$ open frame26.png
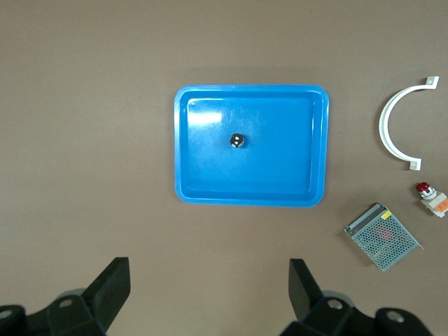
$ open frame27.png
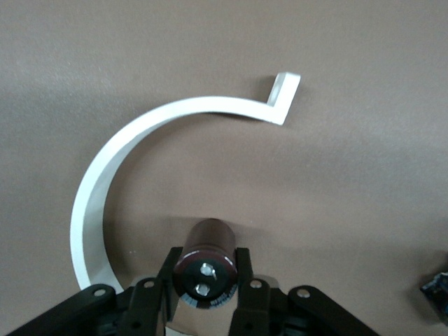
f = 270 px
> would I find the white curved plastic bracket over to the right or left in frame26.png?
right
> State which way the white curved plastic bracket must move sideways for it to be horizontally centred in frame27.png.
right
